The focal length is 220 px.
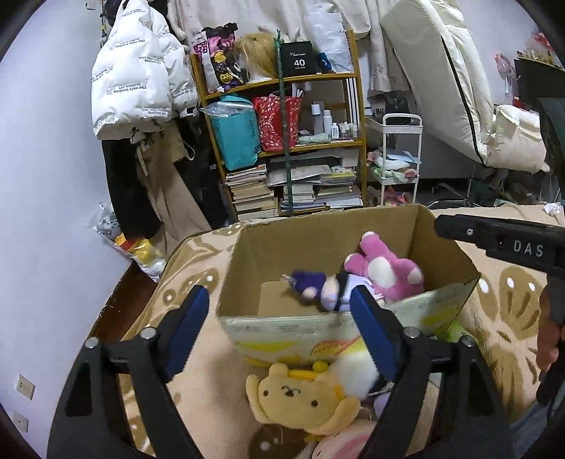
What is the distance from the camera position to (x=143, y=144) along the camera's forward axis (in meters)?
0.71

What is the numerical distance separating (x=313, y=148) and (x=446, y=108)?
63.4 cm

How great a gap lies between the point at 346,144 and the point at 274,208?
1.531ft

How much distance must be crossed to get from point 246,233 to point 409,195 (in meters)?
1.28

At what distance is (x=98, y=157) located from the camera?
28.99 inches

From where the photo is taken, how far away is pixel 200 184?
1056 millimetres

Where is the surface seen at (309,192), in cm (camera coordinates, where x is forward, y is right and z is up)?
(106.3, 13.4, 18.3)

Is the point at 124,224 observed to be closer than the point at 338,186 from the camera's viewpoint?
Yes

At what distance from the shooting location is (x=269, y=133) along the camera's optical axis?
884mm

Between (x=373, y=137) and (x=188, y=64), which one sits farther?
(x=373, y=137)

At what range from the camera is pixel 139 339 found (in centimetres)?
6.2

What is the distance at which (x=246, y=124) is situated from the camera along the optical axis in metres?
0.81

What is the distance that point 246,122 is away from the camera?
81.1cm

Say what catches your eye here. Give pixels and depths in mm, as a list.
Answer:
- box (318, 325): 153 mm

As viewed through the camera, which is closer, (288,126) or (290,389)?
(290,389)

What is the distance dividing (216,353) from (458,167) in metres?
1.75

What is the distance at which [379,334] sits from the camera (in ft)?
0.24

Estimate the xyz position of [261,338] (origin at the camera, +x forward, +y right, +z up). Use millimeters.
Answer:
(169, -17, -93)
